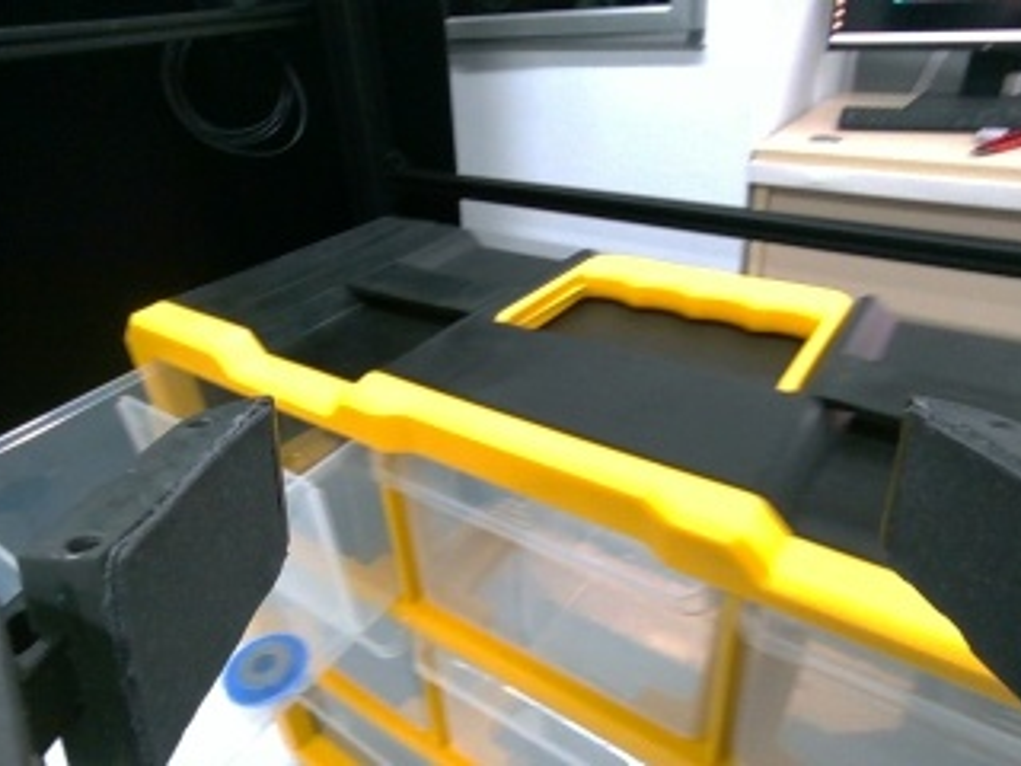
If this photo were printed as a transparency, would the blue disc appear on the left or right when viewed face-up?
left
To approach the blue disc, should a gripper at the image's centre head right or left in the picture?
left
